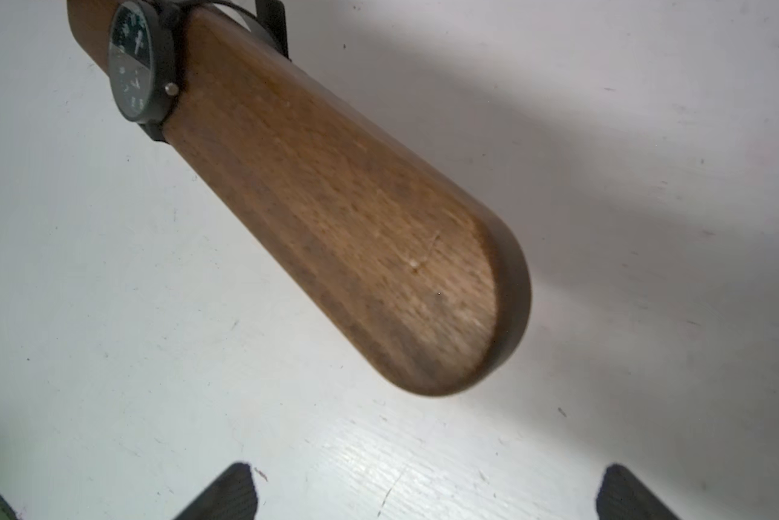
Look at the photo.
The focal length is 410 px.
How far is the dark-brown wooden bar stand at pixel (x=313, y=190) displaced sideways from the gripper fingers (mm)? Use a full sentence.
The lateral move that lines the hand up with the dark-brown wooden bar stand at pixel (x=313, y=190) is 31 mm to the left.
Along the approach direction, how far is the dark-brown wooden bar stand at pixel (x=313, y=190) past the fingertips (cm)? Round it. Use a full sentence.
The forward distance from the fingertips along the tool axis to the dark-brown wooden bar stand at pixel (x=313, y=190) is 5 cm.
